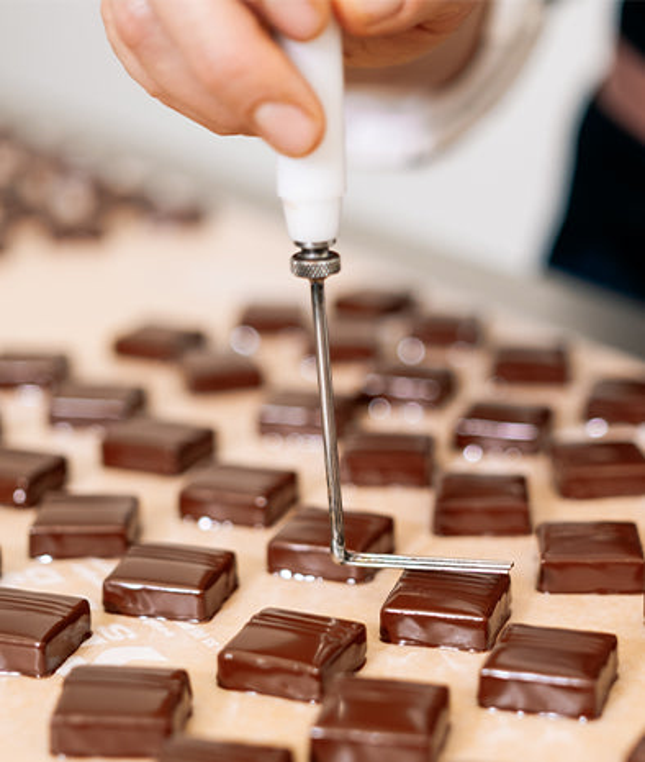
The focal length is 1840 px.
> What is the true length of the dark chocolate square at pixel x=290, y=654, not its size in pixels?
Roughly 3.1 cm at its longest.
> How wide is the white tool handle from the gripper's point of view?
I'd estimate 1.3 cm.
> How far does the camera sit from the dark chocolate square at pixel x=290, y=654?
It's roughly 38.5 cm from the lens.
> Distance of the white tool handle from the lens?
36.5 cm, roughly.
